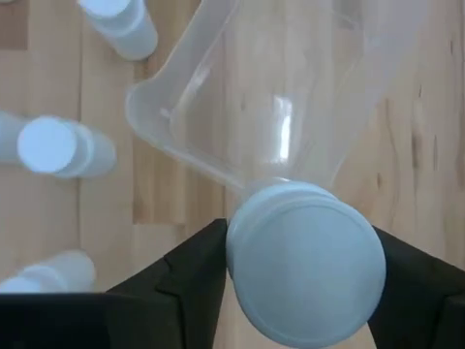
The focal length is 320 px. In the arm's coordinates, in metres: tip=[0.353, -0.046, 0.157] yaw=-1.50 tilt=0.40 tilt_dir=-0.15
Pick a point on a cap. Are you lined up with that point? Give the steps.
Cap: pixel (307, 260)
Where the gripper would land: (288, 230)
Gap right in the picture ≈ -0.002 m
Gap up in the picture ≈ -0.002 m
Picture right, in the arm's axes = (cos(yaw), sin(yaw)) = (cos(-1.50), sin(-1.50)) = (0.071, -0.997)
Picture up, in the arm's axes = (-sin(yaw), cos(yaw)) = (0.997, 0.071)
Move = gap right · picture right + gap up · picture up = -0.002 · (0.071, -0.997) + (-0.002) · (0.997, 0.071) = (-0.002, 0.002) m
Goal = tip + move = (0.353, -0.046) + (-0.002, 0.002) = (0.351, -0.044) m
Distance to move = √((-0.002)² + 0.002²) = 0.003 m
Lined up (within 0.02 m)? 0.003 < 0.02, so yes
